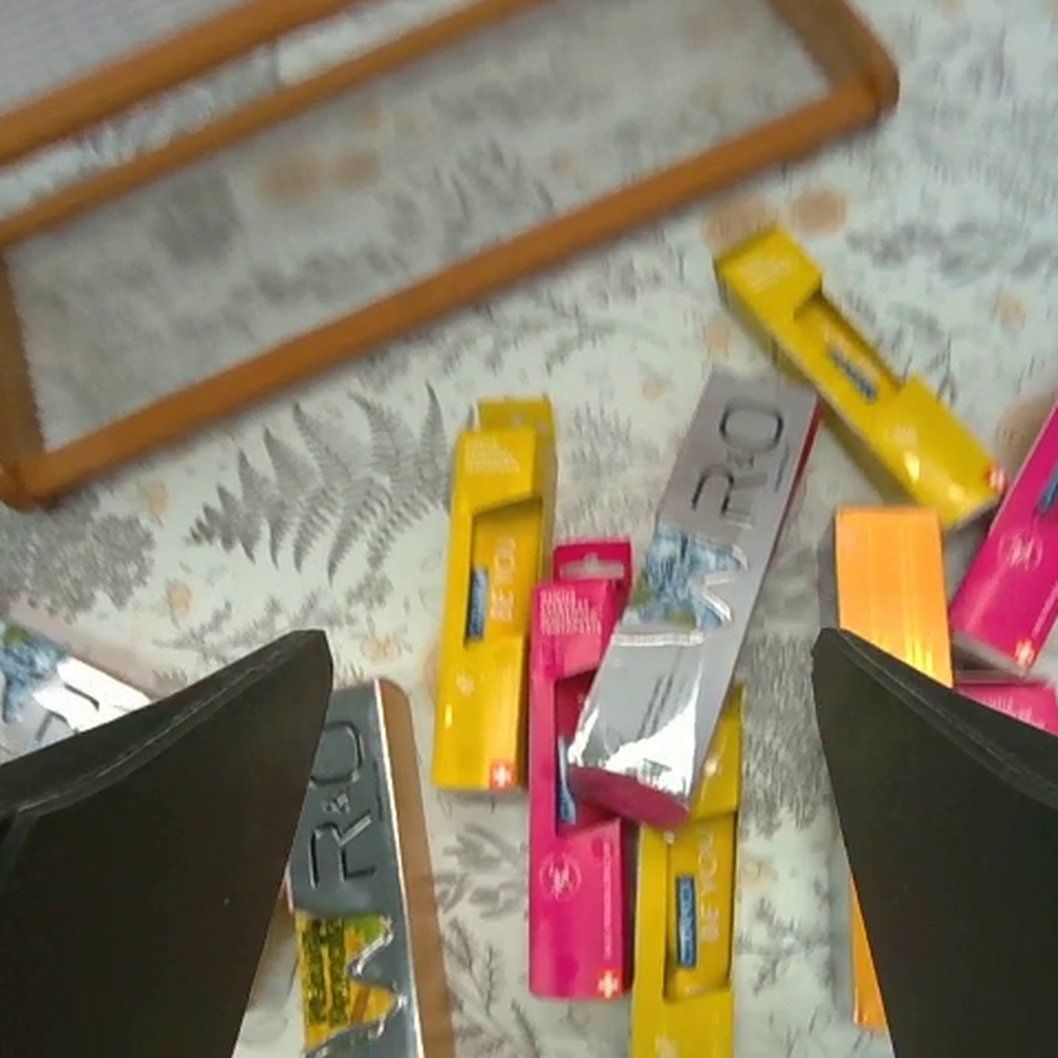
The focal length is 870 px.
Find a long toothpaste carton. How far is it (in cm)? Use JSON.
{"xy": [660, 684], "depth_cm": 30.3}
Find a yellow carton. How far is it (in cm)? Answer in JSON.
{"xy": [503, 461], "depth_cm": 38.7}
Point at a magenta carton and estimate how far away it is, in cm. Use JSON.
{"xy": [1019, 583], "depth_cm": 33.5}
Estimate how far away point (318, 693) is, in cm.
14.4
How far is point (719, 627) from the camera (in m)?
0.314
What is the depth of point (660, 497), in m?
0.406
